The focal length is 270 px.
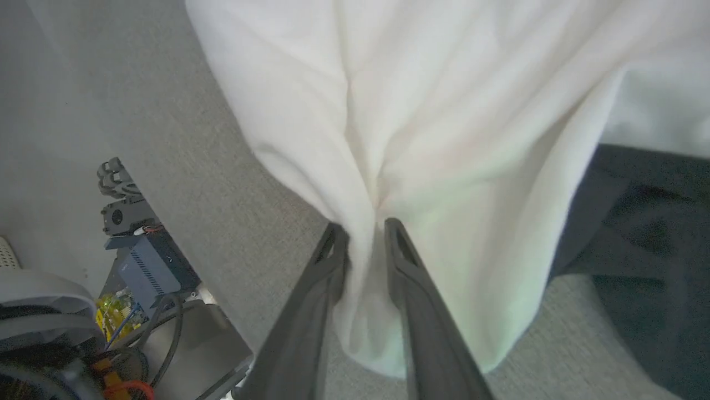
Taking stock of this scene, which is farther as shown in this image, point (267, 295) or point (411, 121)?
point (267, 295)

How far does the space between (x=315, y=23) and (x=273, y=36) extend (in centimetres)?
2.1

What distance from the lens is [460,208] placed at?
117 millimetres

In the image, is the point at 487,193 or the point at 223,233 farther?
the point at 223,233

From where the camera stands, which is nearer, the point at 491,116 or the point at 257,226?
the point at 491,116

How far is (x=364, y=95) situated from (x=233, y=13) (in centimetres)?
7.1

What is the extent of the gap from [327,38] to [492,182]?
99 mm

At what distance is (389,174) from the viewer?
0.121 meters

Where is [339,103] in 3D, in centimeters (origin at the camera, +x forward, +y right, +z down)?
(12.6, -0.7, -4.4)

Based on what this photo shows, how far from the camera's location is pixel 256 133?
11.7 cm

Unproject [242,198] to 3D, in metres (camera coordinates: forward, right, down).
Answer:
(0.161, -0.066, 0.000)

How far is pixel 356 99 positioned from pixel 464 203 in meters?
0.067

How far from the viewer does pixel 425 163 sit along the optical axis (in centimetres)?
11.9

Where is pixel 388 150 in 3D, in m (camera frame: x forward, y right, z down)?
(0.125, 0.016, -0.022)

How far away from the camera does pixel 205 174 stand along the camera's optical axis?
6.57 inches

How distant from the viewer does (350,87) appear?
0.129m

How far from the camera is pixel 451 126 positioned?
0.385ft

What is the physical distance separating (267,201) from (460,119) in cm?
10.9

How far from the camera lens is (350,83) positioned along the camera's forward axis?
0.424ft

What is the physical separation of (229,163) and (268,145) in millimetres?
59

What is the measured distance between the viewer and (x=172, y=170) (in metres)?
0.174
